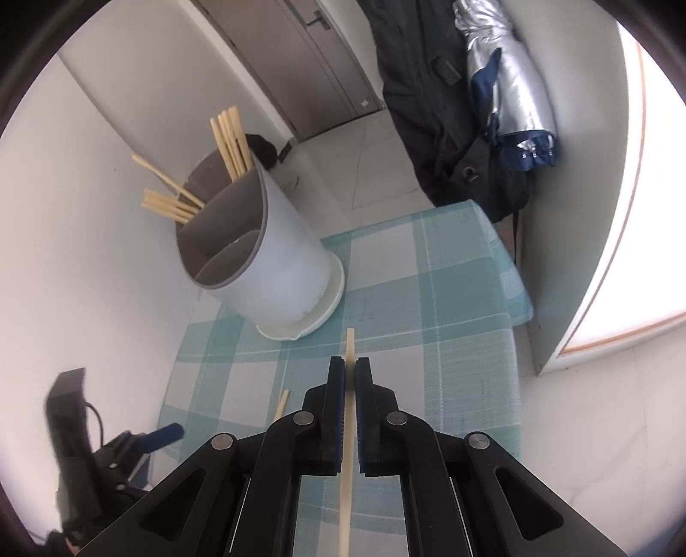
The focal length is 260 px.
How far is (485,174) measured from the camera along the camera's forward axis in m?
0.268

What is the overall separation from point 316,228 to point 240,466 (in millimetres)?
1147

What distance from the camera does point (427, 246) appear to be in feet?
0.815

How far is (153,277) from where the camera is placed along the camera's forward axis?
90.0 centimetres

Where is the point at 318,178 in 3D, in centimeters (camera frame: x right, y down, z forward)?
(-19.5, -71.0, 146.4)

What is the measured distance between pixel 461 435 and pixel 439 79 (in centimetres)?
33.8

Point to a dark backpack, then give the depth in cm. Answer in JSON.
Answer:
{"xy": [433, 112], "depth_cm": 24.1}

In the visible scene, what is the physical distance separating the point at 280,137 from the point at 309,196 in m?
1.192

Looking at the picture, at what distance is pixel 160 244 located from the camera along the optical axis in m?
0.941

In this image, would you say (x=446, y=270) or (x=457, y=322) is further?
(x=446, y=270)

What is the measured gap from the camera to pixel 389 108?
272mm

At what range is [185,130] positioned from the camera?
1.082 metres

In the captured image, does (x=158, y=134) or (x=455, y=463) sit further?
(x=158, y=134)

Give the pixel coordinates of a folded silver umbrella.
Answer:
(510, 86)

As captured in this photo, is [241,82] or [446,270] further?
[241,82]

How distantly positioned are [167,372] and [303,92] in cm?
226.8

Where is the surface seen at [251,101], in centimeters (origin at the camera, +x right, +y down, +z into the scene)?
(-84.3, -165.3, 166.0)

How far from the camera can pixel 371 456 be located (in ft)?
0.216

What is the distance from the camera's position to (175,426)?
200 millimetres
